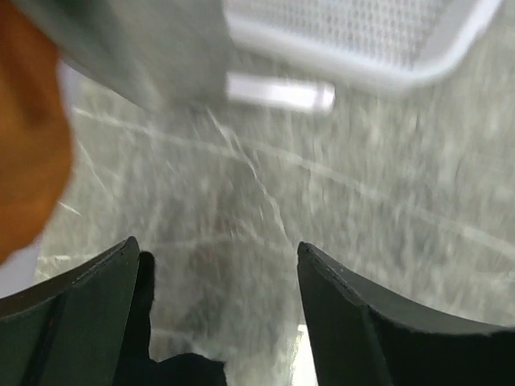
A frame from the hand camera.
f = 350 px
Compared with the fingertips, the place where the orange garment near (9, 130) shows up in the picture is higher.
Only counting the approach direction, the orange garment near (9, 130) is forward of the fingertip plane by 11.4 centimetres.
